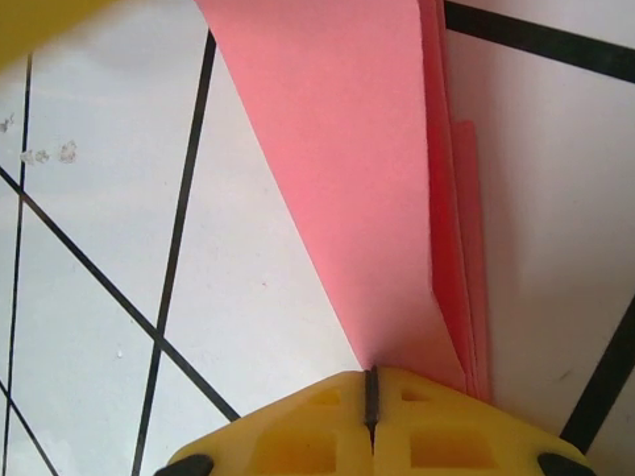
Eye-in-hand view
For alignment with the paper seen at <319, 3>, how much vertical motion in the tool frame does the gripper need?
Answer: Up by 6.3 cm
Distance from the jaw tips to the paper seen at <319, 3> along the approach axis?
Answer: About 3.3 cm
